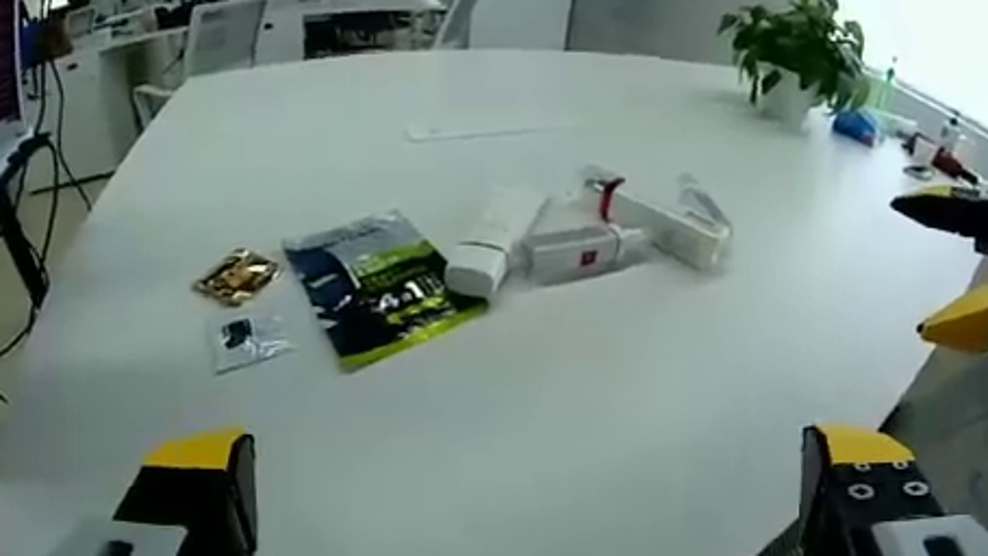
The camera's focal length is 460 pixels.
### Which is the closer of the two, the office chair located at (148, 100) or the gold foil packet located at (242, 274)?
the gold foil packet

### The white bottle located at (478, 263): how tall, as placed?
roughly 31 mm

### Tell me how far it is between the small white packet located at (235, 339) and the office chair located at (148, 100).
roughly 1864 mm

